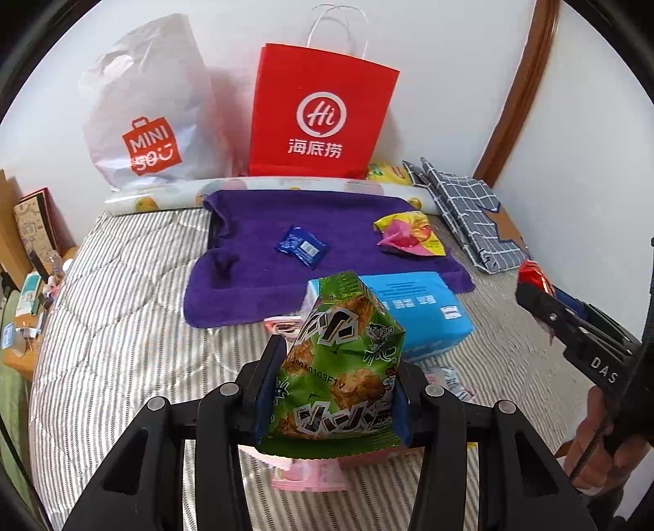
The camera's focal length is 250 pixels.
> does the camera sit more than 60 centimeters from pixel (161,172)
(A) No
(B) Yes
A
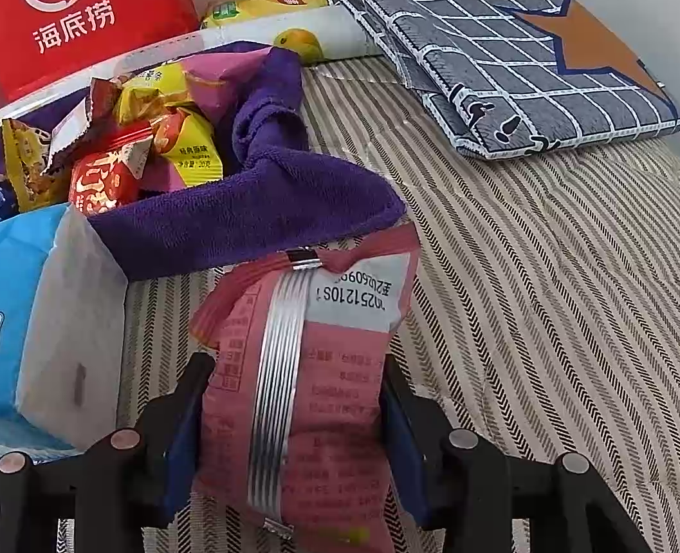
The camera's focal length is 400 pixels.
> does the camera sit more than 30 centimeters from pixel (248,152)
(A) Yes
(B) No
B
